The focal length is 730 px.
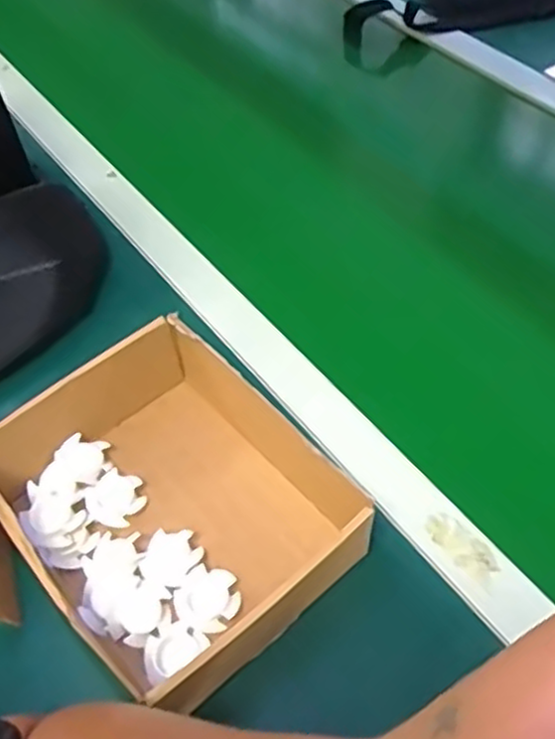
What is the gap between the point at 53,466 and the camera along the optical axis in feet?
1.71

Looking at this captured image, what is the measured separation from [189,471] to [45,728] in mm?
219

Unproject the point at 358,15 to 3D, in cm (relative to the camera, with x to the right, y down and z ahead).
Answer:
(9.5, -41.6, 86.5)

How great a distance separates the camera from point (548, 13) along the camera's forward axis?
0.88m

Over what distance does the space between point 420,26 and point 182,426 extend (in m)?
0.59

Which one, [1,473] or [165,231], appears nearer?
[1,473]

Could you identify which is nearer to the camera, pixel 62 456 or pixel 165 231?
pixel 62 456

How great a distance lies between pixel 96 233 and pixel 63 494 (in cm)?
24.2

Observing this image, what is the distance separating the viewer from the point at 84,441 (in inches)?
21.08

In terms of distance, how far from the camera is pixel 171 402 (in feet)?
1.88

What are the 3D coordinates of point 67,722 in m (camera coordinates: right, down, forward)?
(-0.098, 0.164, 0.334)

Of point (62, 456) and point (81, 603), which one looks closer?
point (81, 603)

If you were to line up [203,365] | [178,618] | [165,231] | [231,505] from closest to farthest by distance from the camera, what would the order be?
[178,618] < [231,505] < [203,365] < [165,231]

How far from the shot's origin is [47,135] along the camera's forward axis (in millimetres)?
664

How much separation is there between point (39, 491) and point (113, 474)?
54 millimetres

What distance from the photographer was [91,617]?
453mm

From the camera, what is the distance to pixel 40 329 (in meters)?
0.59

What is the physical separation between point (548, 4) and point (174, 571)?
795 millimetres

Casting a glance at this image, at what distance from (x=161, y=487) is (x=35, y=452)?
3.62 inches

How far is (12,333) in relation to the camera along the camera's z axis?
58.3 centimetres

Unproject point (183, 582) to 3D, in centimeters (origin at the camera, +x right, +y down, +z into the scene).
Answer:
(-6.2, 13.8, 46.9)

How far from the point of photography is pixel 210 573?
1.558 ft

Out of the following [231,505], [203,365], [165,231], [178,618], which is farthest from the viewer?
[165,231]
